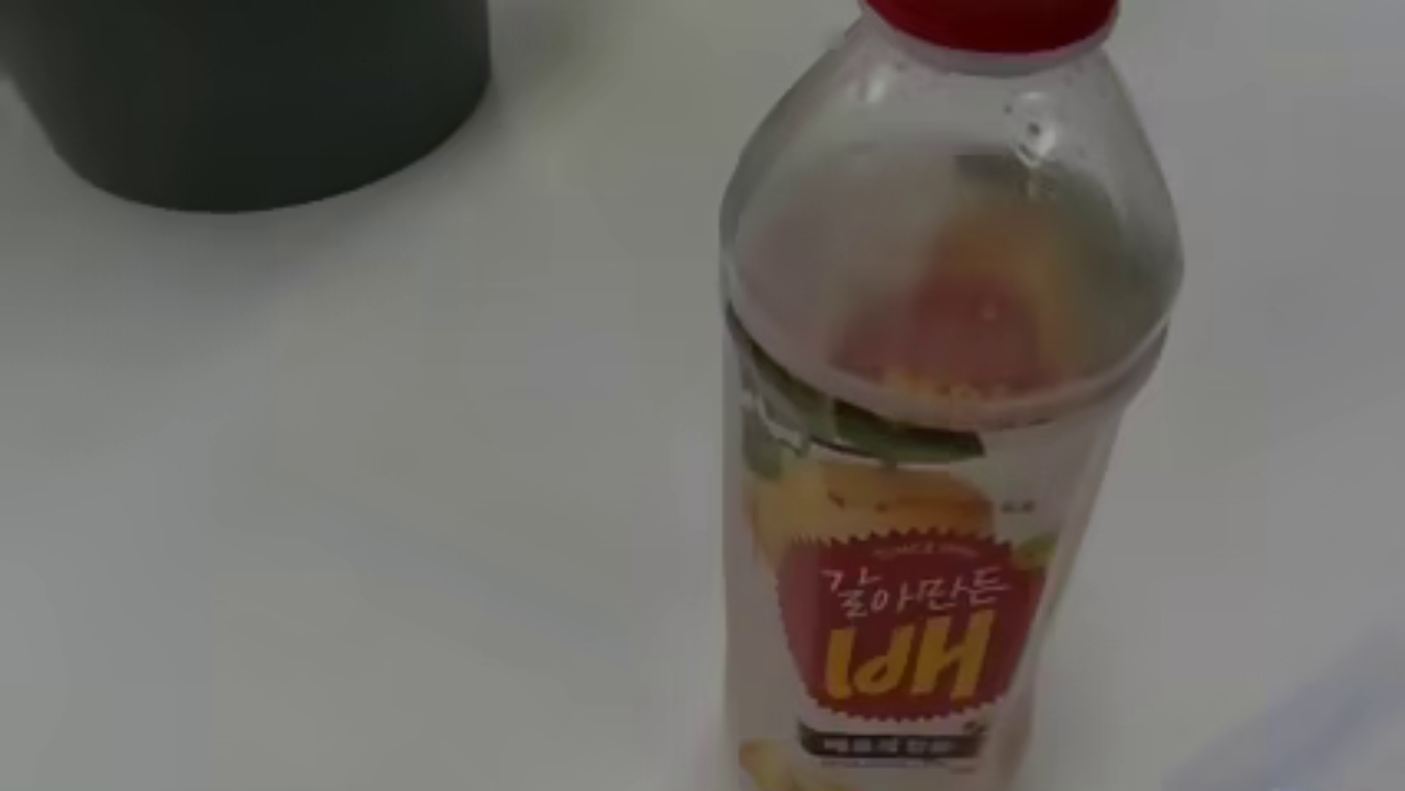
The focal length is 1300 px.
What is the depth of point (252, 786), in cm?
29.1
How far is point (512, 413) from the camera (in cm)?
36.5
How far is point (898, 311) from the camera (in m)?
0.17
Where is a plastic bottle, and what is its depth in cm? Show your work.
Position in the image: (941, 291)
Edges: (727, 308), (1169, 308)
Size in the image = 1169 − 727 = 442 px
True size ≈ 6.1 cm
Distance = focal length × true size / size in the image = 1300 × 6.1 / 442 = 17.9 cm
